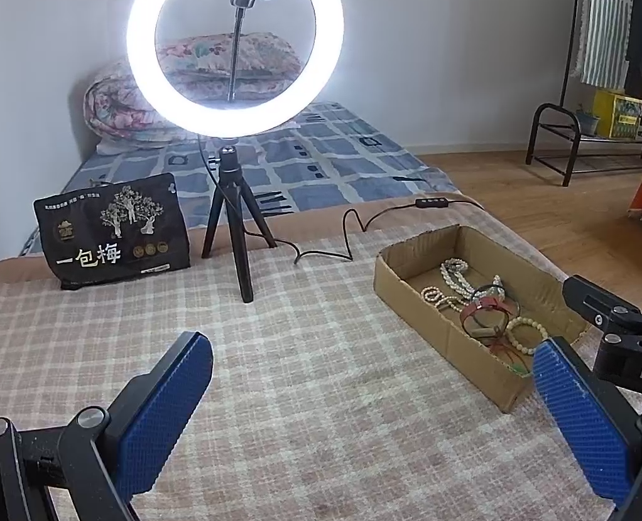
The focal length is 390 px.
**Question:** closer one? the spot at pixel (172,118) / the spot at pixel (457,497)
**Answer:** the spot at pixel (457,497)

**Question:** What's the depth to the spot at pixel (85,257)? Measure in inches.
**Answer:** 20.1 inches

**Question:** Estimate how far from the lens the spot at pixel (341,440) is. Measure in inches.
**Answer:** 13.6 inches

